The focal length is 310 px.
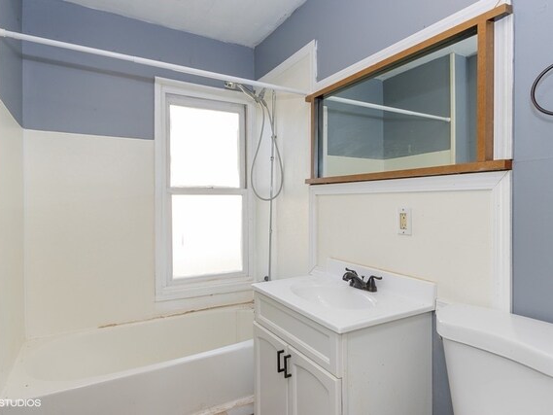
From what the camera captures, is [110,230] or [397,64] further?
[110,230]

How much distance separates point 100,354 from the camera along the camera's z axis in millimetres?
1980

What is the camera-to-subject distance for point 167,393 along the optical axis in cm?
156

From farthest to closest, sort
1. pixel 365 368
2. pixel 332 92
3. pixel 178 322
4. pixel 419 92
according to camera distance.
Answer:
1. pixel 178 322
2. pixel 332 92
3. pixel 419 92
4. pixel 365 368

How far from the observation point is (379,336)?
3.64 ft

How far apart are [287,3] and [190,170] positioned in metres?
1.29

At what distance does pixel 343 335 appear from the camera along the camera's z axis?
104cm

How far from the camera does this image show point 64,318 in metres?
1.93

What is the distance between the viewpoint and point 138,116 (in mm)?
2125

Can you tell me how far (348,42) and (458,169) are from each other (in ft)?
3.00

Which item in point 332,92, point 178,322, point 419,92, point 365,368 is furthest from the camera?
point 178,322

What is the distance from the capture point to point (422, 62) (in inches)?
52.8

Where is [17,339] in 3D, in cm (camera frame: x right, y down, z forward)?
(-140, 72, 167)

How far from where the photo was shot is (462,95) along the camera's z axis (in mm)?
1199

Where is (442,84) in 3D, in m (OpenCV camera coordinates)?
(0.67, -0.50, 1.29)

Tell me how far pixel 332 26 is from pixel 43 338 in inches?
97.3

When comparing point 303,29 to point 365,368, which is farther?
point 303,29

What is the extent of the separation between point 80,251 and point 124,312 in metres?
0.51

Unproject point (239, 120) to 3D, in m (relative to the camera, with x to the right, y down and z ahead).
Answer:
(-0.30, -0.71, 2.55)

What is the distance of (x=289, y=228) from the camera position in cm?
214

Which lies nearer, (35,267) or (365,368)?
(365,368)

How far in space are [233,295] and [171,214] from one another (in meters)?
0.82

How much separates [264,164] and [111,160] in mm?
1064
